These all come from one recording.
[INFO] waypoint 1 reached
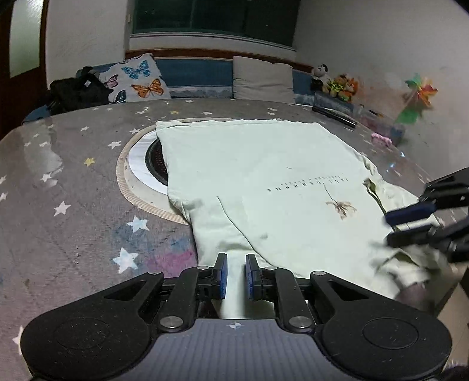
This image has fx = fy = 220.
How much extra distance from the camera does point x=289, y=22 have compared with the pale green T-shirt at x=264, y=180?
approx. 2031 millimetres
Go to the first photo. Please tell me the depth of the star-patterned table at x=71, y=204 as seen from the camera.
approx. 202 millimetres
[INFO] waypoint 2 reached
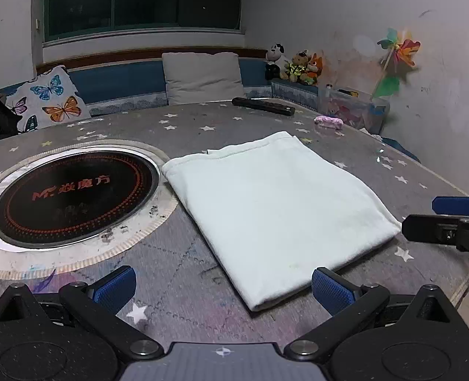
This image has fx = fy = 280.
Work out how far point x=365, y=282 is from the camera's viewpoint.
approx. 205 millimetres
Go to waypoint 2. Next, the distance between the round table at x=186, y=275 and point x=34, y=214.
approx. 208 millimetres
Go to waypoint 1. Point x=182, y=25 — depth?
approx. 2035 millimetres
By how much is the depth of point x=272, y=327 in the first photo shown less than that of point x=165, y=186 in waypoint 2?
269 millimetres
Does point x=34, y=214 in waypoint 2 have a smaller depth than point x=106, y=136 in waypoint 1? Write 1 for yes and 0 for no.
1
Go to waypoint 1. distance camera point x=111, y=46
approx. 1401 millimetres
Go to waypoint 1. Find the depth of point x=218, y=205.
approx. 209 millimetres
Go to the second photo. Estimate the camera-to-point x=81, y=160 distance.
approx. 386 millimetres
